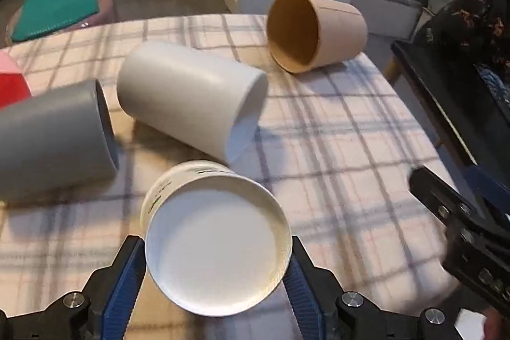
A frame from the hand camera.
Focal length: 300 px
Operator: From the camera's viewpoint, on which side of the grey cup at x=44, y=141 is the white cup at x=189, y=105 located: left or right?
Robot: Right
Operator: If a laser dot intended for the white cup at x=189, y=105 fell on the grey cup at x=44, y=141, would the dot be off to the left or right of where it should be?
Robot: Left
